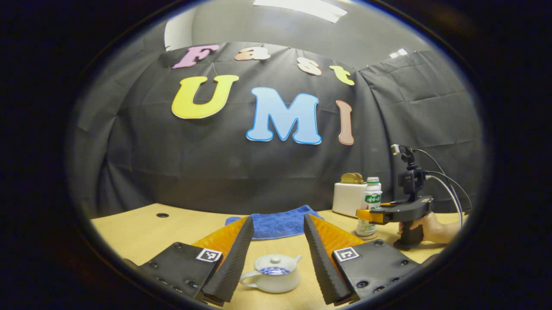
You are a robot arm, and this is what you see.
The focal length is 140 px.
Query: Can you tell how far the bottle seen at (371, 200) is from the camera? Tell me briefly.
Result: Looks like 30.4 cm.
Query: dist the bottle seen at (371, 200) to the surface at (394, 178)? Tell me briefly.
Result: That's roughly 58.3 cm.
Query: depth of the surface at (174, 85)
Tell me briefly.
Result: Approximately 48.7 cm.
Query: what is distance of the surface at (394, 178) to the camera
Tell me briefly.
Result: About 63.8 cm from the camera.
